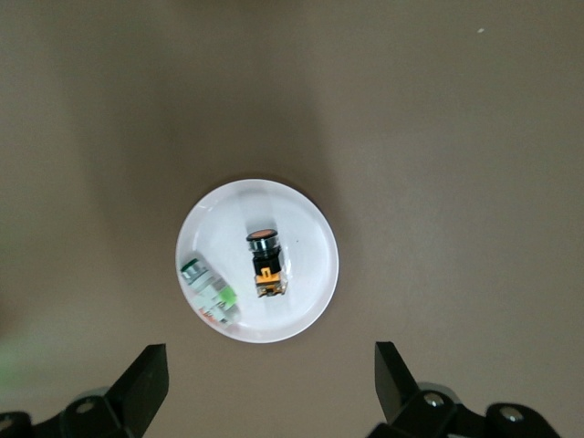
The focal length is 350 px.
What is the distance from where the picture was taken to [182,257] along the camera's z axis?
404 mm

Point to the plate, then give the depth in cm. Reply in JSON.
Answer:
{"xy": [310, 233], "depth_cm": 39.4}

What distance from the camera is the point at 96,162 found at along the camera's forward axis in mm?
423

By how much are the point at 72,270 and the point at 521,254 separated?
524 millimetres

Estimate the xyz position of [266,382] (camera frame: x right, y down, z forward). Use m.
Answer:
(-0.032, 0.194, 0.420)

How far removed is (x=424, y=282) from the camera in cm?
38.6

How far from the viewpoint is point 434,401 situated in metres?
0.102

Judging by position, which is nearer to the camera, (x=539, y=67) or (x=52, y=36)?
(x=539, y=67)

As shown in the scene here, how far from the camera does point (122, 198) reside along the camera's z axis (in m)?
0.423

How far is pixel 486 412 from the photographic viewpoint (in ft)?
0.327

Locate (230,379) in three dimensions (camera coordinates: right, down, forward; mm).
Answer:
(-77, 192, 426)

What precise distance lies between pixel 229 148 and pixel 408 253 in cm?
23.1

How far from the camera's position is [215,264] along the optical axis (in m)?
0.412

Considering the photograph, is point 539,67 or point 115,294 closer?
point 539,67

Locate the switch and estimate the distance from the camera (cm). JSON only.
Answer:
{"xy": [265, 260], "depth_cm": 37.2}

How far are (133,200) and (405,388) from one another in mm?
391

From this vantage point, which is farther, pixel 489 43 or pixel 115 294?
pixel 115 294

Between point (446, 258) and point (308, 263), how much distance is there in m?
0.149

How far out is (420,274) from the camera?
38.6 centimetres
